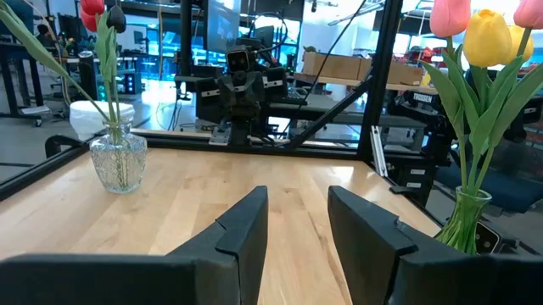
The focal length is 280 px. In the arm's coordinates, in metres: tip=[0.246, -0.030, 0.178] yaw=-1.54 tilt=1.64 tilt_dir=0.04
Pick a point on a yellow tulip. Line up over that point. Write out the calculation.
Yellow tulip: pixel (487, 38)
Going straight down, the gripper lands: below the image
Gap right in the image ≈ 0.162 m
Gap up in the image ≈ 0.148 m
Image right, in the arm's axes = (cos(yaw), sin(yaw)) = (cos(-1.54), sin(-1.54)) = (0.031, -1.000)
Image up, in the arm's axes = (-sin(yaw), cos(yaw)) = (1.000, 0.031)
Move = gap right × image right + gap up × image up = 0.162 × (0.031, -1.000) + 0.148 × (1.000, 0.031) = (0.153, -0.157) m
New position = tip + move = (0.246, -0.030) + (0.153, -0.157) = (0.399, -0.187) m
Length of the move = √(0.153² + (-0.157)²) = 0.219 m
Lined up already (within 0.02 m)? 0.219 ≥ 0.02, so no
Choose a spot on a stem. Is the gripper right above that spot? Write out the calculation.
Stem: pixel (529, 29)
Going straight down, the gripper lands: below the image
Gap right in the image ≈ 0.197 m
Gap up in the image ≈ 0.153 m
Image right, in the arm's axes = (cos(yaw), sin(yaw)) = (cos(-1.54), sin(-1.54)) = (0.031, -1.000)
Image up, in the arm's axes = (-sin(yaw), cos(yaw)) = (1.000, 0.031)
Move = gap right × image right + gap up × image up = 0.197 × (0.031, -1.000) + 0.153 × (1.000, 0.031) = (0.159, -0.192) m
New position = tip + move = (0.246, -0.030) + (0.159, -0.192) = (0.405, -0.222) m
Length of the move = √(0.159² + (-0.192)²) = 0.249 m
Lined up (within 0.02 m)? 0.249 ≥ 0.02, so no
